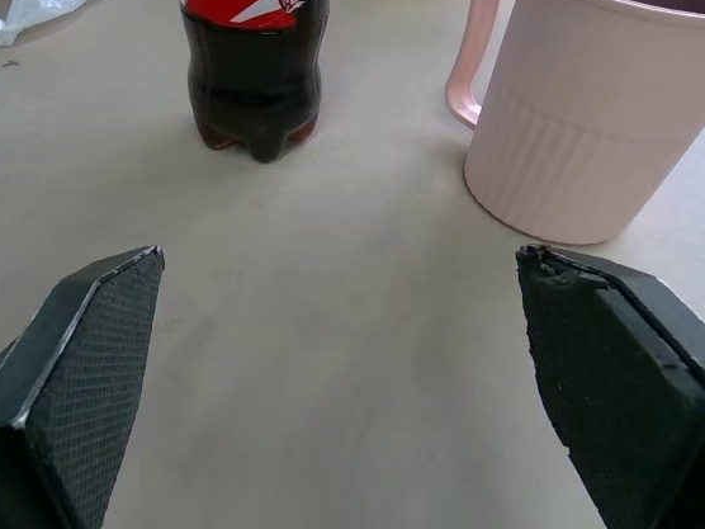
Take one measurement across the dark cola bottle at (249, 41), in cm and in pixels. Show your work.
True size ≈ 5.3 cm
Edges: (189, 41), (321, 41)
Size in the image = 321 - 189 = 132 px
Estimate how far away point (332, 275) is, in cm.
17.6
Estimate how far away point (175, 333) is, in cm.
15.6
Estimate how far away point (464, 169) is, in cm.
21.8
